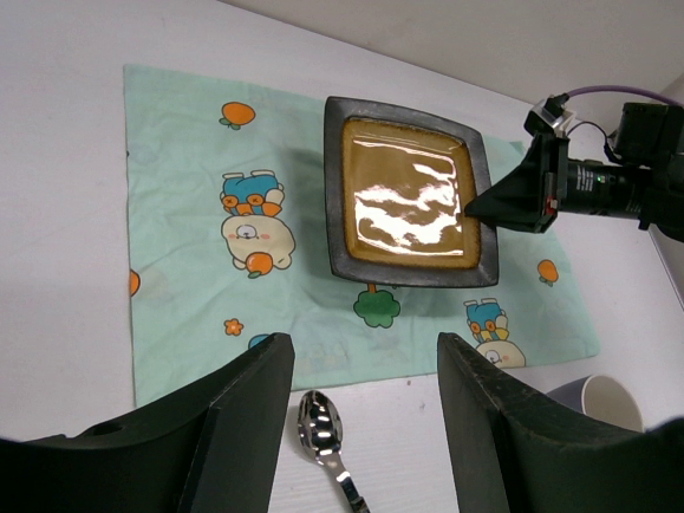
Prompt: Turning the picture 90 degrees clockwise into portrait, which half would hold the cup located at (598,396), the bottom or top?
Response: bottom

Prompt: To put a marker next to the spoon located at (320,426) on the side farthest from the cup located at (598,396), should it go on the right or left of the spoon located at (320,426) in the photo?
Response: left

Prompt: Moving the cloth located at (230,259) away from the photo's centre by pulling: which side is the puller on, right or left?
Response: left

